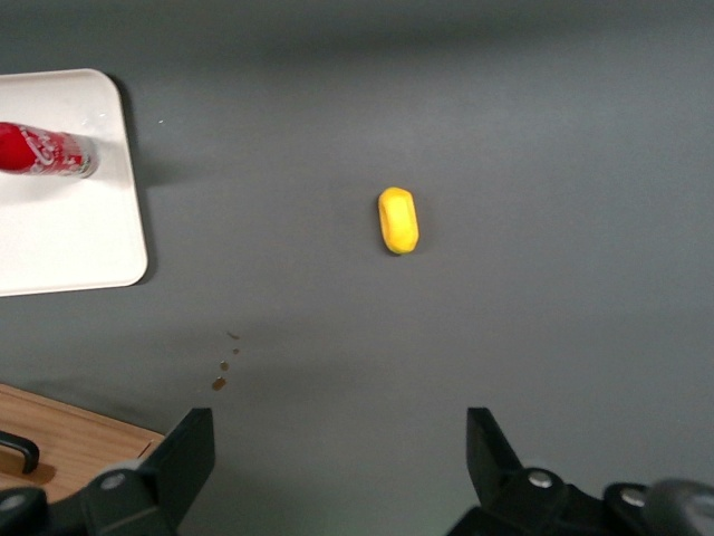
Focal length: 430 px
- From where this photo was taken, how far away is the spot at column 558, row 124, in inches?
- Looks like 21.4 in.
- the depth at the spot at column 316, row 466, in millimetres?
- 620 mm from the camera.
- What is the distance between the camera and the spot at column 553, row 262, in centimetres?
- Approximately 57.6 cm.
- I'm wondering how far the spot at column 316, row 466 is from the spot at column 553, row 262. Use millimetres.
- roughly 440 mm
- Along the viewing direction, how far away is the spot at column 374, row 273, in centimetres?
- I'd estimate 57.2 cm.
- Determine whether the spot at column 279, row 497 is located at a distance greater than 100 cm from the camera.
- no
